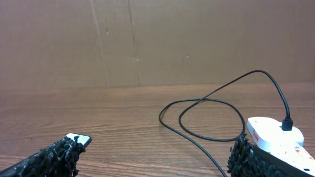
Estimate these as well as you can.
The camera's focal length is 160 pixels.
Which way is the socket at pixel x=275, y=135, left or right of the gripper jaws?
right
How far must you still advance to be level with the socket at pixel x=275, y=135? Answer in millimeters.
around 136 mm
